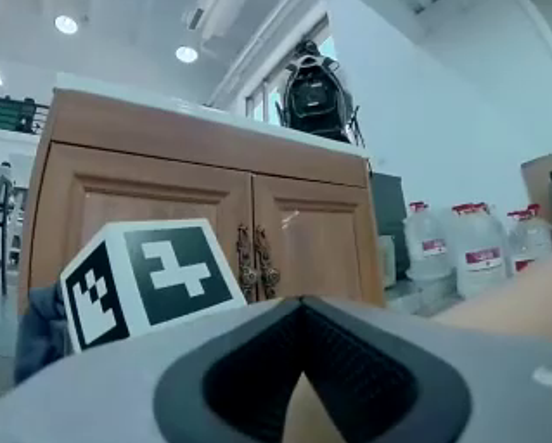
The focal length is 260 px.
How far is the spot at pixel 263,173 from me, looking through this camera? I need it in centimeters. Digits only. 40.8
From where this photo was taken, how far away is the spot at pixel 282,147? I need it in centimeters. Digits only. 43.3
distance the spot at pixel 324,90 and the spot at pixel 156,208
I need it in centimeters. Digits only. 110.7
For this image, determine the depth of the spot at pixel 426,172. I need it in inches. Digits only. 92.8
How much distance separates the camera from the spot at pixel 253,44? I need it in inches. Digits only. 191.5
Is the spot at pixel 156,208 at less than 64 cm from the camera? Yes
